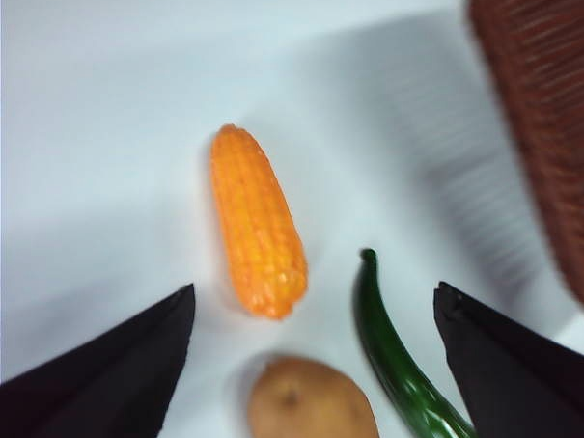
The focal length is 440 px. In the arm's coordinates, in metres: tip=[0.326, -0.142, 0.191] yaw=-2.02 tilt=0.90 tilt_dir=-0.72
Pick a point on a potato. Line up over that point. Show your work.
Potato: at (301, 399)
Going straight down, the gripper lands at: (229, 376)
Offset right in the picture ~ 0.027 m
Offset up in the picture ~ -0.019 m
Picture right, in the arm's axes = (cos(yaw), sin(yaw)) = (cos(-2.02), sin(-2.02)) = (-0.434, -0.901)
Picture up, in the arm's axes = (-sin(yaw), cos(yaw)) = (0.901, -0.434)
Move = offset right * picture right + offset up * picture up = 0.027 * (-0.434, -0.901) + (-0.019) * (0.901, -0.434) = (-0.029, -0.016) m
Target = tip + move = (0.326, -0.142) + (-0.029, -0.016) = (0.297, -0.158) m
Distance to move = sqrt((-0.029)**2 + (-0.016)**2) = 0.033 m
Lined up before moving (within 0.02 m)? 0.033 >= 0.02, so no
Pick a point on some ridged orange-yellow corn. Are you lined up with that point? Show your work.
Ridged orange-yellow corn: at (266, 262)
Going straight down, the gripper lands at: (229, 376)
Offset right in the picture ~ 0.008 m
Offset up in the picture ~ 0.055 m
Picture right, in the arm's axes = (cos(yaw), sin(yaw)) = (cos(-2.02), sin(-2.02)) = (-0.434, -0.901)
Picture up, in the arm's axes = (-sin(yaw), cos(yaw)) = (0.901, -0.434)
Move = offset right * picture right + offset up * picture up = 0.008 * (-0.434, -0.901) + 0.055 * (0.901, -0.434) = (0.046, -0.031) m
Target = tip + move = (0.326, -0.142) + (0.046, -0.031) = (0.372, -0.173) m
Distance to move = sqrt(0.046**2 + (-0.031)**2) = 0.055 m
Lined up (within 0.02 m)? 0.055 >= 0.02, so no
